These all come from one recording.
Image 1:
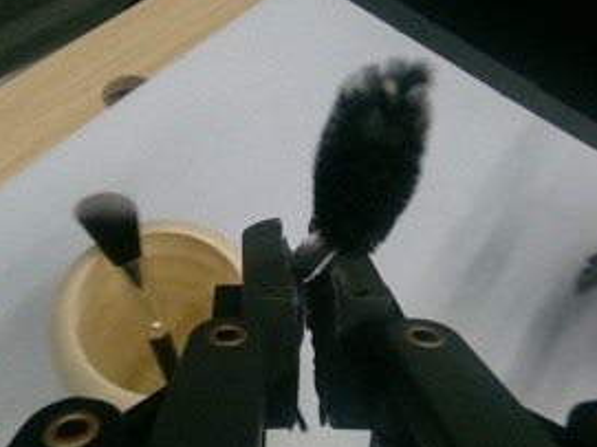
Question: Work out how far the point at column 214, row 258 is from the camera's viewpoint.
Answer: ~24.2 centimetres

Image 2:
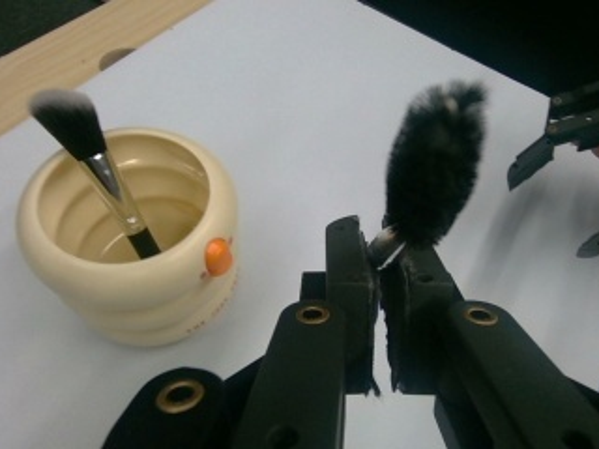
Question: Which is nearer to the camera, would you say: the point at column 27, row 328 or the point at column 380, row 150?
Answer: the point at column 27, row 328

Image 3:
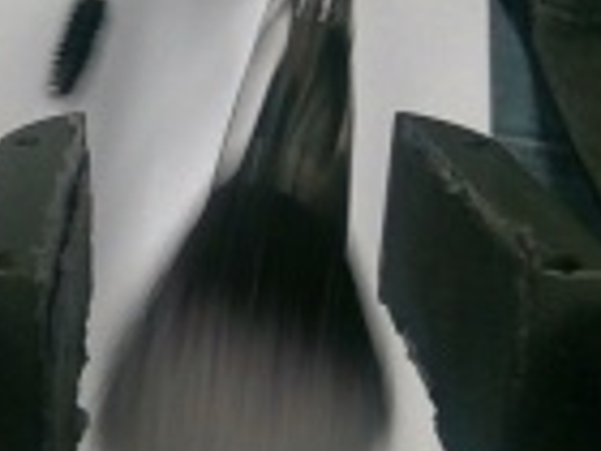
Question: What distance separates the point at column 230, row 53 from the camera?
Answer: ~21.1 centimetres

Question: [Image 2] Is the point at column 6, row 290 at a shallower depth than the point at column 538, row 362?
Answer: no

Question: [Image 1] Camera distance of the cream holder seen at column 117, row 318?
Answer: ~28.2 centimetres

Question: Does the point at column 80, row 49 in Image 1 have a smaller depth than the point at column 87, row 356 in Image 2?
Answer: no

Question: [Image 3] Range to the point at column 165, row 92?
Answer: ~20.4 centimetres

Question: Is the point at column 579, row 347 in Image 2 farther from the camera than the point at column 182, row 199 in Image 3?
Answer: yes

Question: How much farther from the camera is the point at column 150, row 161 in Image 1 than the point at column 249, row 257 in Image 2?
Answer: 5.8 centimetres

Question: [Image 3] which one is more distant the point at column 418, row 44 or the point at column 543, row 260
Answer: the point at column 418, row 44

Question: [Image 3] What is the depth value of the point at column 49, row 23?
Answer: ~20.2 centimetres

